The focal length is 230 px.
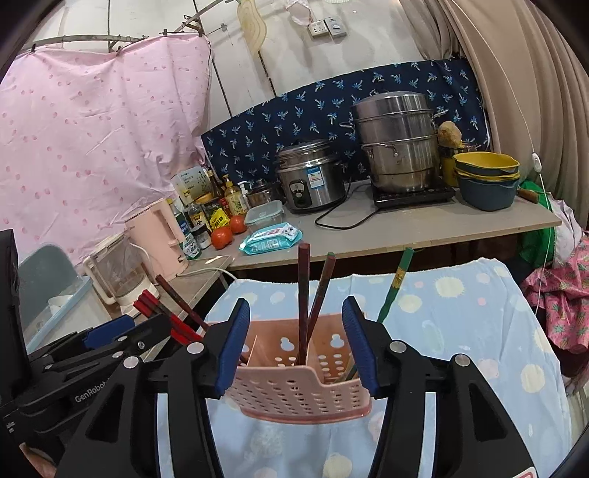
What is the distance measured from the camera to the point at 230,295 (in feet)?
1.826

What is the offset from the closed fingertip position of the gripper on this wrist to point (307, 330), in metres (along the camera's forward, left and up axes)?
(0.085, -0.010, -0.045)

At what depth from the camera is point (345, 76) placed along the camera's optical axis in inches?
30.81

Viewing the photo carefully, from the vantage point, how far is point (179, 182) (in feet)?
3.295

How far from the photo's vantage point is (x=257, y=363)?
0.233 meters

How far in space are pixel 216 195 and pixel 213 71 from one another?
783mm

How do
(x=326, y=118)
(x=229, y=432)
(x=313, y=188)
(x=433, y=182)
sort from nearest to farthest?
1. (x=229, y=432)
2. (x=433, y=182)
3. (x=313, y=188)
4. (x=326, y=118)

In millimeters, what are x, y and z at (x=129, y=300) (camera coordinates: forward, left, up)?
(520, 485, -155)

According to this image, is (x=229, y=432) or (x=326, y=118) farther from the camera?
(x=326, y=118)

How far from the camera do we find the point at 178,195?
102.9cm

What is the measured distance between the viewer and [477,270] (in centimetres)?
36.9

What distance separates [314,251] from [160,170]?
84.7 centimetres

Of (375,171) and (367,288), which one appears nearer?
(367,288)

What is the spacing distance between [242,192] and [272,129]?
1.161ft

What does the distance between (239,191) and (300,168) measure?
15.71 inches

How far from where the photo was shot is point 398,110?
1.715 feet

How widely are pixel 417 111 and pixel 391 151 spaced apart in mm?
156

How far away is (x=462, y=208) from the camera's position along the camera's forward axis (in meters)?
0.561

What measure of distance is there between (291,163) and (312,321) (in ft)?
2.301

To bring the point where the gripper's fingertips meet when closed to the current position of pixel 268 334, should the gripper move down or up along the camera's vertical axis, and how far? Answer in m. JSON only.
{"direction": "down", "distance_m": 0.063}

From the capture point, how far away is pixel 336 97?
2.779ft

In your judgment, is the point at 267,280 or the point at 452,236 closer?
the point at 452,236

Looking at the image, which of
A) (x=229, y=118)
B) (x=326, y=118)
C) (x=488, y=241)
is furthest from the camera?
(x=229, y=118)

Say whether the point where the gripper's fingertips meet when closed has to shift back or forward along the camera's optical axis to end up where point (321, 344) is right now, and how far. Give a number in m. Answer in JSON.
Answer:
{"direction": "forward", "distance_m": 0.114}

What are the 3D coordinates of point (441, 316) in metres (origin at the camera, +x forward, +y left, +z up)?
(0.317, -0.247, -0.118)

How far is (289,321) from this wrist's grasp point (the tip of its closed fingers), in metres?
0.113

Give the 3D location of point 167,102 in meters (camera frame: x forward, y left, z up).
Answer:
(0.805, 0.621, 0.701)
